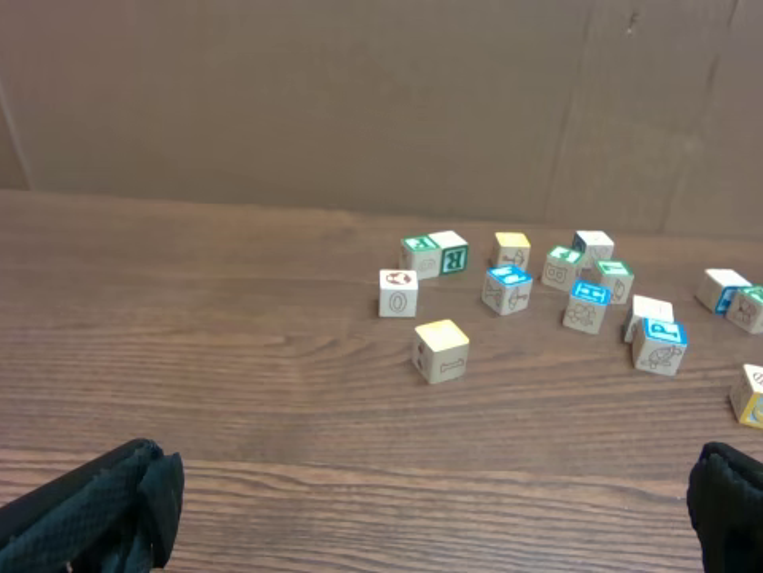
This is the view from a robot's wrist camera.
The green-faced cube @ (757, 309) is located 45 cm from the end effector's fingertips.
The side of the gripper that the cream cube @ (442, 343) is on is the right.
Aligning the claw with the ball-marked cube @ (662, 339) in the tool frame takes 18 cm right and 13 cm down.
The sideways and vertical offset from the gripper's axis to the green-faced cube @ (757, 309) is 29 cm right and 14 cm down.
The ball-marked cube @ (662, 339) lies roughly 33 cm from the fingertips.
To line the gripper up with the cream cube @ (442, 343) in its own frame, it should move 2 cm right and 12 cm down.
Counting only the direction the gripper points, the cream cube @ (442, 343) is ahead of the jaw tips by 23 cm.
